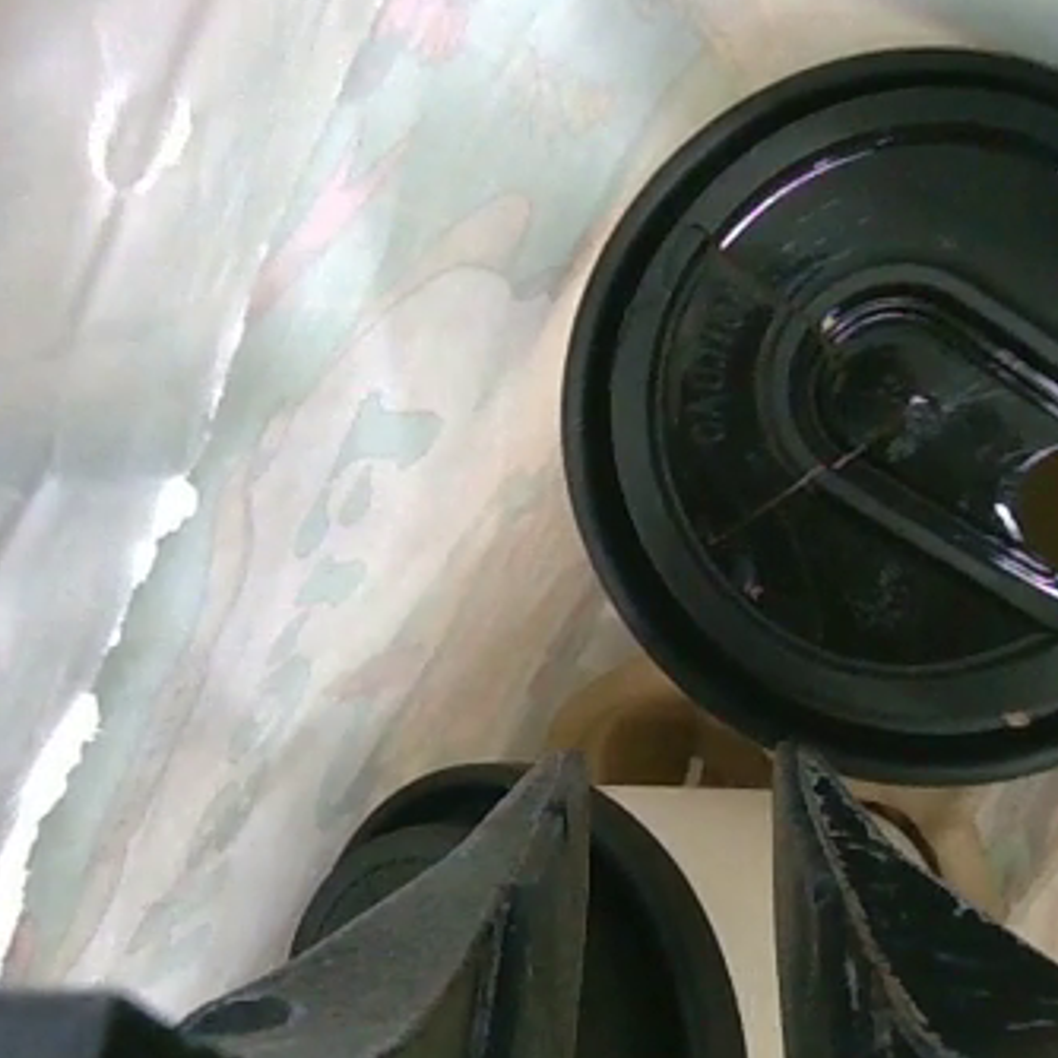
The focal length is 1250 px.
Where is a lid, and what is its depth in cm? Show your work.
Pixel: (939, 407)
Opposite edges: (934, 52), (934, 777)
Size in pixels = 777 - 52 = 725 px
Physical size: about 8.3 cm
Distance = focal length * physical size / size in pixels = 1250 * 8.3 / 725 = 14.3 cm
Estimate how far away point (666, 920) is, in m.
0.169
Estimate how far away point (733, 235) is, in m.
0.144
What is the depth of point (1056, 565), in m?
0.141
